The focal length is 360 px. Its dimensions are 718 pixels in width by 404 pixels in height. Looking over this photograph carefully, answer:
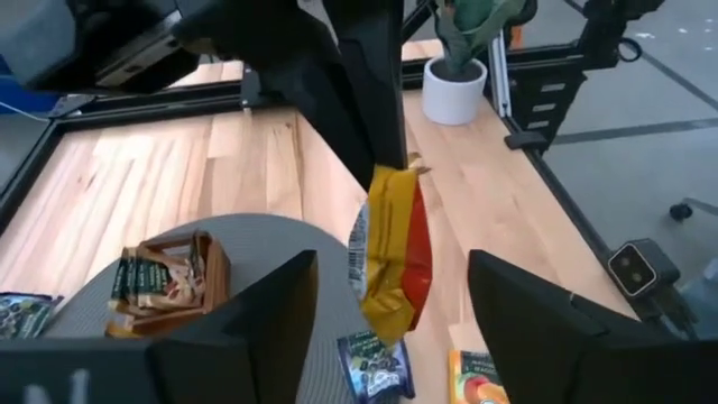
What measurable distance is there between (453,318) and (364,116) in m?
0.318

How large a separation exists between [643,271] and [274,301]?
1.350 feet

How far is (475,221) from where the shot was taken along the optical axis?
45.8 centimetres

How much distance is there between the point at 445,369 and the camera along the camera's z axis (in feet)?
1.123

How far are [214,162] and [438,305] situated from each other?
38.4 centimetres

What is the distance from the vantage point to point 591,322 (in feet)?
0.209

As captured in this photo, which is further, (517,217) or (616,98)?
(616,98)

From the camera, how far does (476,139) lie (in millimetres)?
564

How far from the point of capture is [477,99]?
56.7 centimetres

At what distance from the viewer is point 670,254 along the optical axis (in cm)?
136.5

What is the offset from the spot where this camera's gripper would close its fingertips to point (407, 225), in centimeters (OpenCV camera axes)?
(0.4, -1.3, 0.3)

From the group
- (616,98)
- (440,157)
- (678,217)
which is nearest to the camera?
(440,157)

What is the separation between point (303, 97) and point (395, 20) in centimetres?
3.6

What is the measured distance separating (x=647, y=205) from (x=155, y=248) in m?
1.832

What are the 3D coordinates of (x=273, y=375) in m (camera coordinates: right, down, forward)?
(-0.017, 0.032, 0.069)

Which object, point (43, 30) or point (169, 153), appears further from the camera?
point (169, 153)

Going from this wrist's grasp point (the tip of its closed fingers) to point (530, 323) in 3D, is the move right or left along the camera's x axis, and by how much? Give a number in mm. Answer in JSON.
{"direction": "right", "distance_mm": 24}

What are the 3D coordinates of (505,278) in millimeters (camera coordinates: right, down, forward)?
(33, 17, 84)

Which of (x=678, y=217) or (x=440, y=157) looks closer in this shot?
(x=440, y=157)

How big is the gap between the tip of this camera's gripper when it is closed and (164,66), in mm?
123

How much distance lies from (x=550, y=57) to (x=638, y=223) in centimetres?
114.6

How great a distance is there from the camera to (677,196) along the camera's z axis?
1550 mm

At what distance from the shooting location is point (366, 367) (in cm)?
33.2

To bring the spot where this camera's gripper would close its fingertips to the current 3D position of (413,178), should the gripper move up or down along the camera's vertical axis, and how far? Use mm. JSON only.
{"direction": "up", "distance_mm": 27}

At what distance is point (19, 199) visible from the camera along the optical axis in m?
0.503

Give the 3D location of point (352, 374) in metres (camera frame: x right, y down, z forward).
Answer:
(-0.008, 0.156, 0.335)

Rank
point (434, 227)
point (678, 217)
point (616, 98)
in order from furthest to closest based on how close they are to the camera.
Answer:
point (616, 98) → point (678, 217) → point (434, 227)
